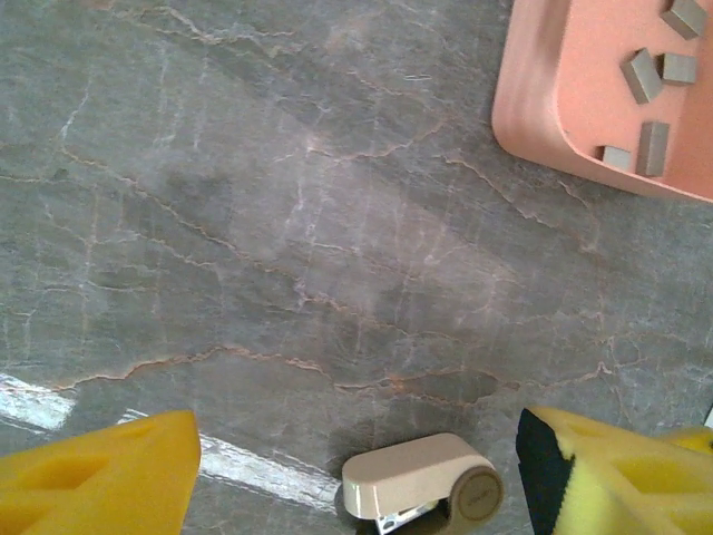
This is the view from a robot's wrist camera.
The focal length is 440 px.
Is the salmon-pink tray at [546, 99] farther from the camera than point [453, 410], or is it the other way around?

point [453, 410]

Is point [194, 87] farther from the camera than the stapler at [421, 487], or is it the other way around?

the stapler at [421, 487]

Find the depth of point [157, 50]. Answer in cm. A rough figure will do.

15 cm

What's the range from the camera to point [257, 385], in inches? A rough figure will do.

7 in

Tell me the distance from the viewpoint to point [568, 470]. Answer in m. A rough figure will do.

0.07 m

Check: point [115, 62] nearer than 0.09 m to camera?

nope

